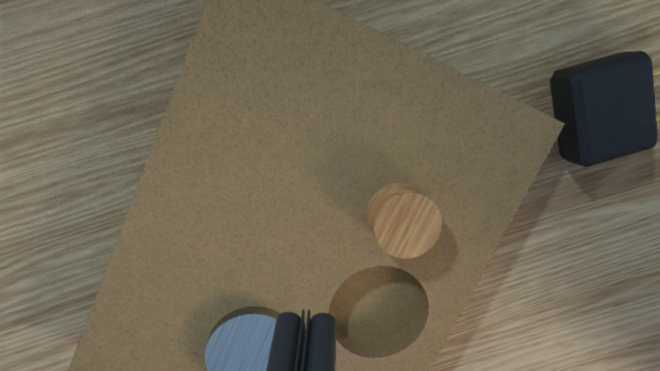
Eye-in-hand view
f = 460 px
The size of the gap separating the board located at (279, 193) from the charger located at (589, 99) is 5mm.
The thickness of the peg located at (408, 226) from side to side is 25mm.
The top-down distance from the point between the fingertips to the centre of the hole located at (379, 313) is 43mm.
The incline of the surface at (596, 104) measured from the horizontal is 0°.
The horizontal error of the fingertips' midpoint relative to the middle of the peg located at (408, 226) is 42mm.
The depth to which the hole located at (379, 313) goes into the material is 13mm.
